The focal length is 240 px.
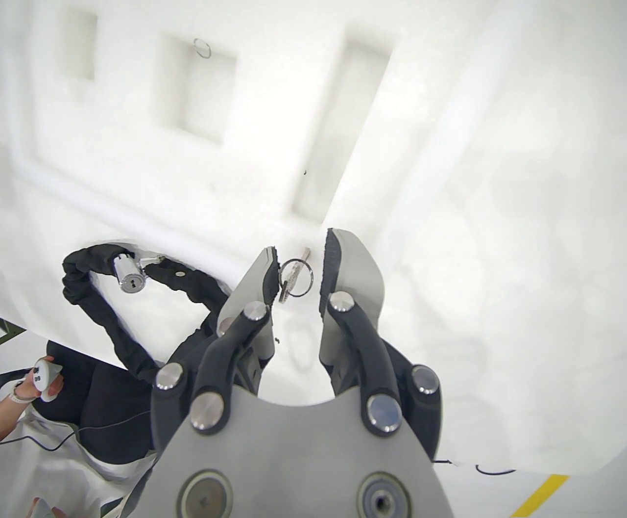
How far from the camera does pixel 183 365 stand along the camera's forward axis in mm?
71

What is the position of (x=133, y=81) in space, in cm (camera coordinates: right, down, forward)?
(-10.2, -10.2, 13.2)

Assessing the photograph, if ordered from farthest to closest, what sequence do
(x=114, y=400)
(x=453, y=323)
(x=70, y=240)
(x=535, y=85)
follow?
1. (x=114, y=400)
2. (x=70, y=240)
3. (x=453, y=323)
4. (x=535, y=85)

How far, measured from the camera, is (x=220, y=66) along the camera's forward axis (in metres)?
0.120

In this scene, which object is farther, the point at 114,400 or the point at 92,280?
the point at 114,400

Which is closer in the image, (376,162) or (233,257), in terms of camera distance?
(376,162)

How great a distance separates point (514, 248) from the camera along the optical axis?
149mm

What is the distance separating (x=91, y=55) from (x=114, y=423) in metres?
0.751

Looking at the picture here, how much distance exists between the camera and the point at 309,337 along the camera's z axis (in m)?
0.224

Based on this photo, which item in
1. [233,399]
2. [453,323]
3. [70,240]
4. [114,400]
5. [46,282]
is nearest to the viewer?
[233,399]

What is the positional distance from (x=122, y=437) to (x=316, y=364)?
2.209ft

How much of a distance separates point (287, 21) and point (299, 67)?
0.82 inches

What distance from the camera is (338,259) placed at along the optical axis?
0.340ft

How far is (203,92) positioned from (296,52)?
5.5cm

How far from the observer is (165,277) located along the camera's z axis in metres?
0.200

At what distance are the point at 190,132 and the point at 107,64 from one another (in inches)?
2.66

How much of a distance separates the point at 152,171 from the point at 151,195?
0.019 metres

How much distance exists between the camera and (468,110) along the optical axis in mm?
100

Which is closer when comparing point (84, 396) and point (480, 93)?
point (480, 93)

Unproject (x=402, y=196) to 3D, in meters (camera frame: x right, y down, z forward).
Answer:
(0.053, -0.030, 0.124)

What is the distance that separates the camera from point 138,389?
0.544 m

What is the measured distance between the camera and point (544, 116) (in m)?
0.100

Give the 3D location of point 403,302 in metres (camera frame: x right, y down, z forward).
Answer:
(0.080, 0.042, 0.186)
